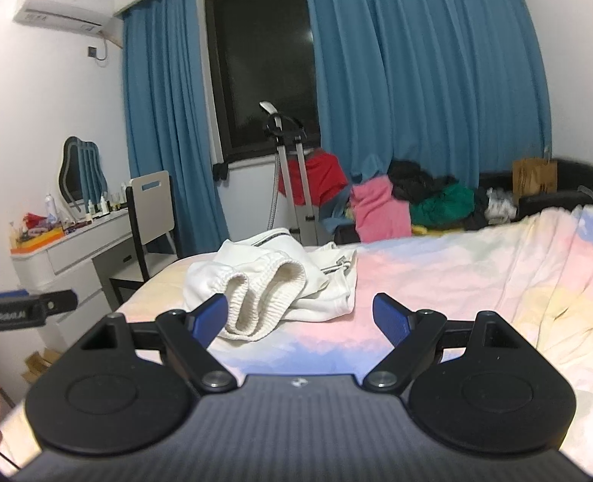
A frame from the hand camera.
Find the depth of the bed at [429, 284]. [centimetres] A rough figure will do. 52 cm
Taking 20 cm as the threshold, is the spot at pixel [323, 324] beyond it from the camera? yes
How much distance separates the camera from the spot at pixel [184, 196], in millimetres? 1832 mm
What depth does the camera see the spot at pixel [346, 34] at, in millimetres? 1386 mm
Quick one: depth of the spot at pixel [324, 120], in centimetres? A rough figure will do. 151 cm
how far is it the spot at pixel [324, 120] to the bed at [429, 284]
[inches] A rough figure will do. 50 in
